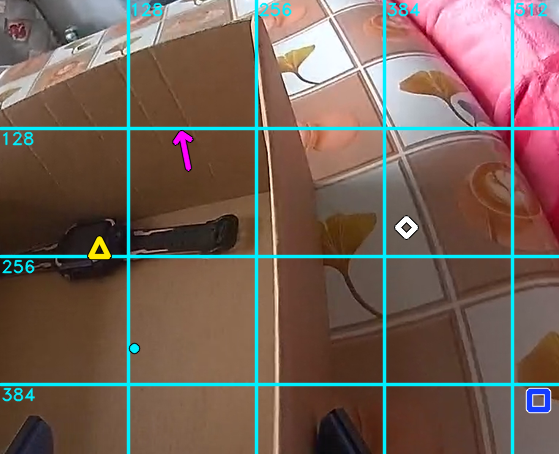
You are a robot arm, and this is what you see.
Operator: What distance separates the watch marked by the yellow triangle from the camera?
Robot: Roughly 25.9 cm.
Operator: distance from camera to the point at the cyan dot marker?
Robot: That's 22.4 cm.
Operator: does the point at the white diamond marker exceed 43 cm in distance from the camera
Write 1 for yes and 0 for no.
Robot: 0
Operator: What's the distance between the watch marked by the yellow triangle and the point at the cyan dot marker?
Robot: Just about 7.2 cm.
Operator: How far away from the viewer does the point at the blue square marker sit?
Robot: Estimated at 15.6 cm.
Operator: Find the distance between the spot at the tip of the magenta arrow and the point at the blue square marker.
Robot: Roughly 21.8 cm.
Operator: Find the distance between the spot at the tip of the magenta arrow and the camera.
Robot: Roughly 23.9 cm from the viewpoint.
